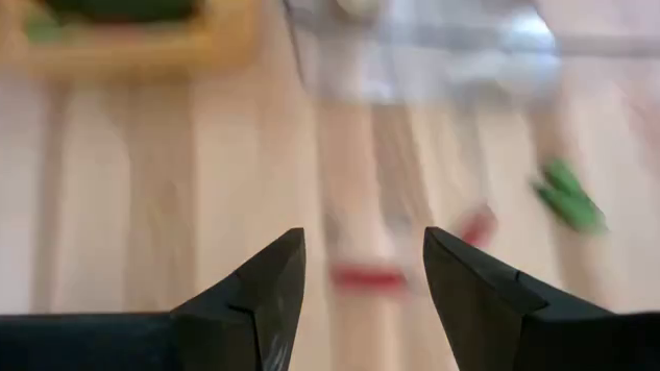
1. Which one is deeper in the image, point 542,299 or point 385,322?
Point 385,322
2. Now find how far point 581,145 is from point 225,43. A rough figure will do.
29 centimeters
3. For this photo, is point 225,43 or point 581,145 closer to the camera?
Point 225,43
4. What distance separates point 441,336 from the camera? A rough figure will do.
23 centimeters
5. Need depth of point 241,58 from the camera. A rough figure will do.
26 centimeters
